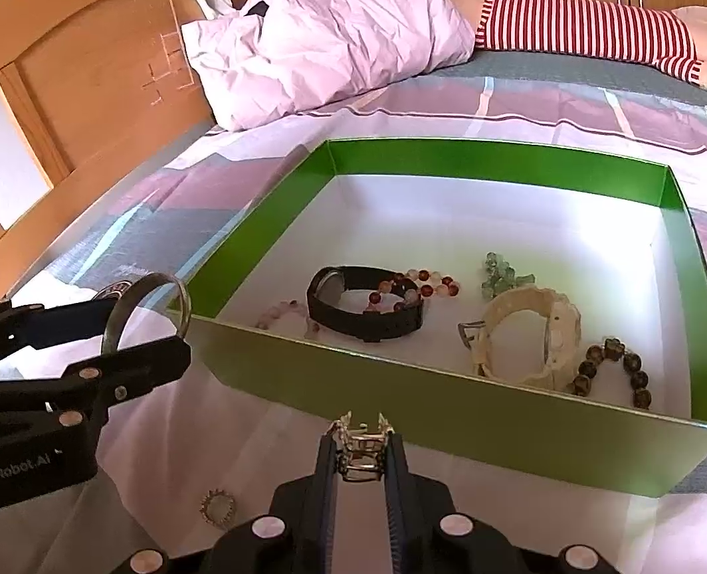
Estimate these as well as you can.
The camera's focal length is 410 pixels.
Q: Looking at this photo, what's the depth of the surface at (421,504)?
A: The image puts the surface at (421,504) at a depth of 7.8 centimeters.
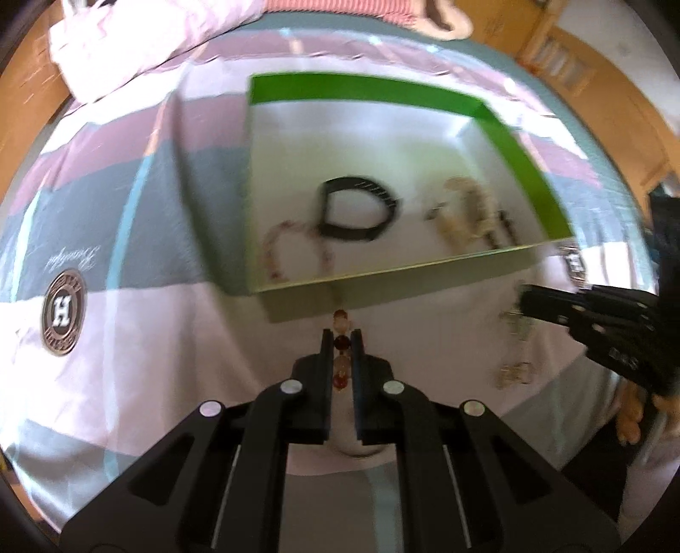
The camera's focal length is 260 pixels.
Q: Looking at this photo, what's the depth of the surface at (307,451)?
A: The image puts the surface at (307,451) at a depth of 13.9 centimeters.
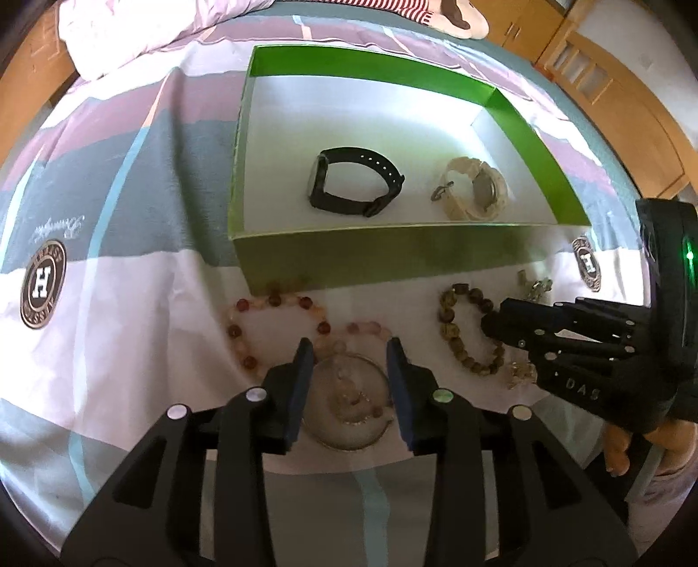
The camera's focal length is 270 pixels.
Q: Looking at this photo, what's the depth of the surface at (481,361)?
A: The image puts the surface at (481,361) at a depth of 17.0 centimeters.
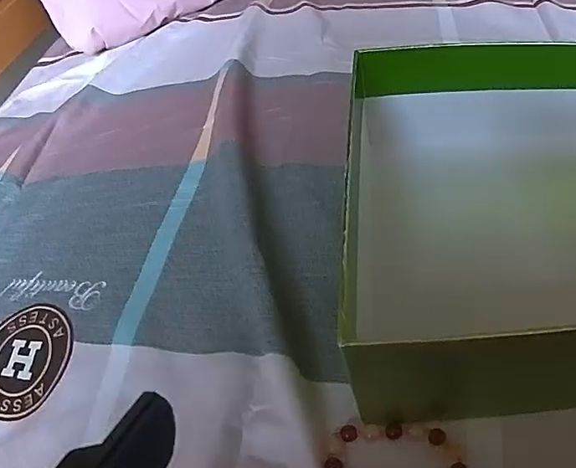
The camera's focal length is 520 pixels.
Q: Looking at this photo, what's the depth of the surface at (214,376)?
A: The image puts the surface at (214,376) at a depth of 24.6 centimeters.
